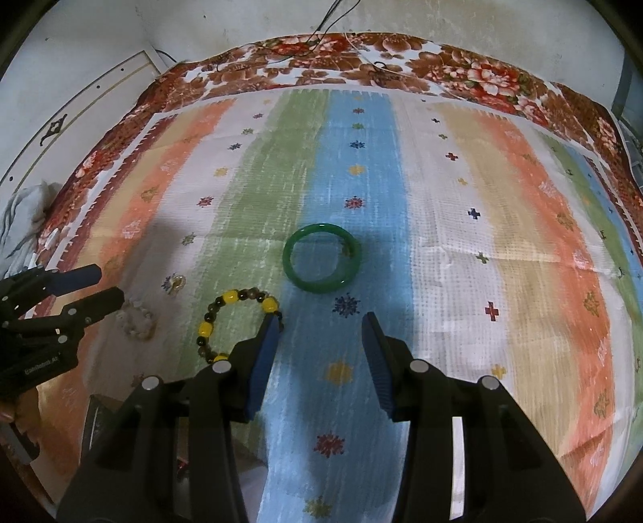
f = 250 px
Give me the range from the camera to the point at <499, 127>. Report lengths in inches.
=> 14.2 in
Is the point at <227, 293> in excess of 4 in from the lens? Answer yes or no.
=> yes
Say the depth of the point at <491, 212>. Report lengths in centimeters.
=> 24.8 cm
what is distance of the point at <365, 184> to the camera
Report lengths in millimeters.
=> 284 mm
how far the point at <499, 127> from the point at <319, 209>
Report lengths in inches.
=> 17.7 in
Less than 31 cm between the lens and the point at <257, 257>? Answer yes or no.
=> yes
